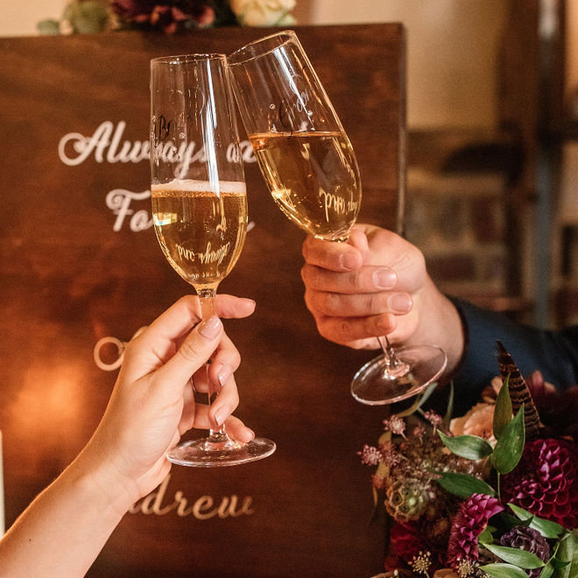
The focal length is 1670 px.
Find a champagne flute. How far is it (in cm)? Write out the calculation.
Pixel: (199, 207)
Opposite edges: (191, 53), (219, 465)
Span in the image = √((219 - 191)² + (465 - 53)²) = 413 px
Actual span ≈ 25.1 cm
Distance from the camera = focal length · actual span / span in the image = 1670 · 25.1 / 413 = 101.5 cm
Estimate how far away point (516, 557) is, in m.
0.977
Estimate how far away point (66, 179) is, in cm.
126.2
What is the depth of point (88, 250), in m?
1.255
